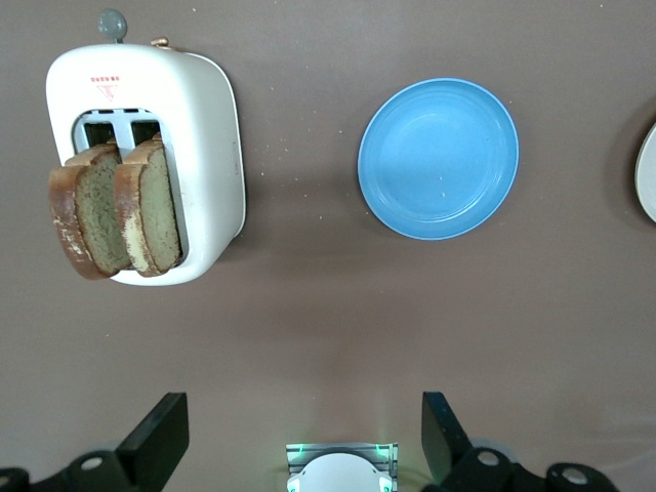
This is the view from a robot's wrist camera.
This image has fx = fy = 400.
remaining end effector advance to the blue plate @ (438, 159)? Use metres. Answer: The blue plate @ (438, 159): 0.358 metres.
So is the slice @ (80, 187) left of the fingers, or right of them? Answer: Left, as far as I can tell.
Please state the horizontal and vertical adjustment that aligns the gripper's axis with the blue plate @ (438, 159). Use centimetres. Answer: Shift 14.6 centimetres right and 14.8 centimetres up.
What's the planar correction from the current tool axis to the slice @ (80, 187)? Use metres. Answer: Move 0.184 metres left and 0.098 metres up.
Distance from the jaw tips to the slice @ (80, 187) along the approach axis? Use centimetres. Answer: The slice @ (80, 187) is 14.9 centimetres ahead.
